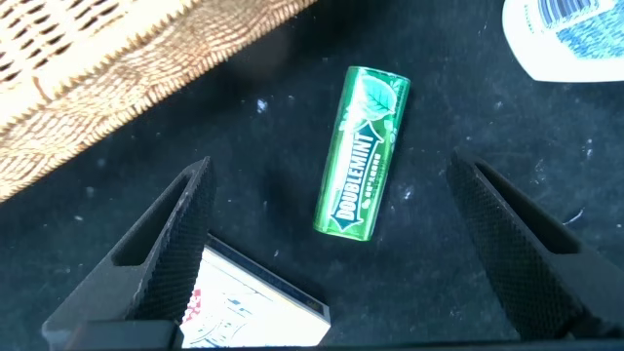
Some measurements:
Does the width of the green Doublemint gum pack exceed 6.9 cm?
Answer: no
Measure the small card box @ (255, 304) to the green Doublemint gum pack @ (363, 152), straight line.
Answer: Around 9.2 cm.
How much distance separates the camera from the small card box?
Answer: About 15.8 cm from the camera.
